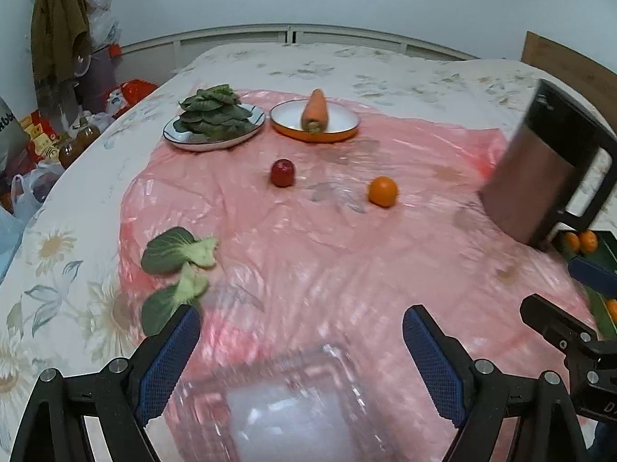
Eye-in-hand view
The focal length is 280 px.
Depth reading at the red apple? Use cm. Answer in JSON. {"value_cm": 34.9}
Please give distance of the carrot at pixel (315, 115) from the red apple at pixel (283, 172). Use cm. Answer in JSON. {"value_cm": 15.5}
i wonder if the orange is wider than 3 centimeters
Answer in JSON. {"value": true}
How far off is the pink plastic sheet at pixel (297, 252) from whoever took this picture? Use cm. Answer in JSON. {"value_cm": 28.4}
